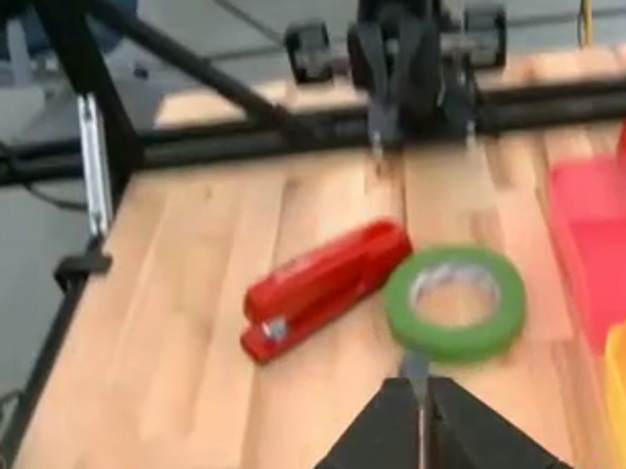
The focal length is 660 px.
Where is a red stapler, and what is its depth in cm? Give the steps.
Location: (311, 289)
Edges: (240, 338), (403, 228)
Apparent size = √((403 - 240)² + (338 - 228)²) = 197 px
Real size ≈ 17.8 cm
Distance from the camera = focal length × real size / apparent size = 660 × 17.8 / 197 = 59.6 cm
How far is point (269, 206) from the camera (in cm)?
73.0
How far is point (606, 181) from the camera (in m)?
0.636
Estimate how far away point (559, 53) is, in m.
0.856
